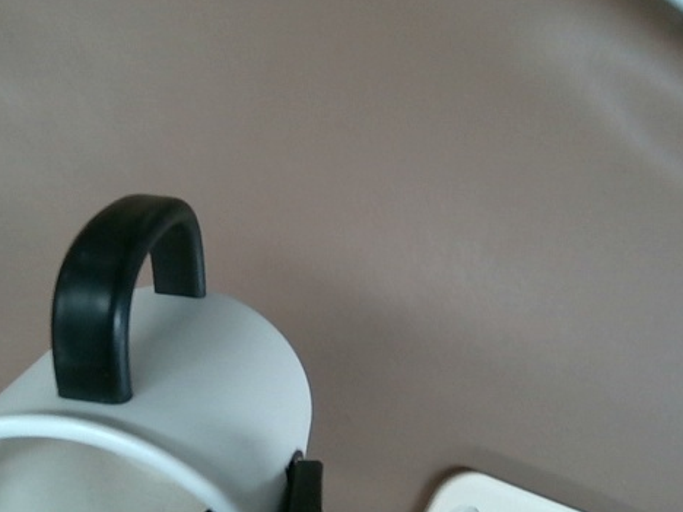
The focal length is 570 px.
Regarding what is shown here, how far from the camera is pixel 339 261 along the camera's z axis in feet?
1.477

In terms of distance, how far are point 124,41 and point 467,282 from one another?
31.9cm

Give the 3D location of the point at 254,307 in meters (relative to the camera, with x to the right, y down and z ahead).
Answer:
(-0.067, 0.040, 0.435)

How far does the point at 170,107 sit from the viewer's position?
15.91 inches

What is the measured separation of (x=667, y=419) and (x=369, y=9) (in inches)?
18.68

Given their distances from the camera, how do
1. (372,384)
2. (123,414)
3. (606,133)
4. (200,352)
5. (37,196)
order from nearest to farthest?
(123,414), (200,352), (37,196), (372,384), (606,133)

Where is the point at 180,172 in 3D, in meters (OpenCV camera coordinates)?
(-0.117, -0.060, 0.410)

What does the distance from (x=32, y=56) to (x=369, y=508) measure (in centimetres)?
43.5

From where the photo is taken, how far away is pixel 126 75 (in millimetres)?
394

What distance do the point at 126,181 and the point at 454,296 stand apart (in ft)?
0.903

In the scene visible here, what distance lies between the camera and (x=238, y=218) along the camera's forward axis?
1.394 feet

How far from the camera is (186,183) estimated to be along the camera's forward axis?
412mm

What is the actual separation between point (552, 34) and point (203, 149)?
0.973 ft

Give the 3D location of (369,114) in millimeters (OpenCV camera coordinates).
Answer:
(21, -108, 444)

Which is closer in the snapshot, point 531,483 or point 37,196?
point 37,196

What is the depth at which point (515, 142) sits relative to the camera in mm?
480

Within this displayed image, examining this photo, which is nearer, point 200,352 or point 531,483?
point 200,352

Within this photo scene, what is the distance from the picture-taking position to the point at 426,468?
1.611 ft

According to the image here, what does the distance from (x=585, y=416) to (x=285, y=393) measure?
45.7 cm

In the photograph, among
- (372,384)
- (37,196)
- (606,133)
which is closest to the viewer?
(37,196)

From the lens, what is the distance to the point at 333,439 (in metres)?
0.464

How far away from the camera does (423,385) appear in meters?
0.482

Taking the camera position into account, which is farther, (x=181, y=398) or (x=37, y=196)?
(x=37, y=196)
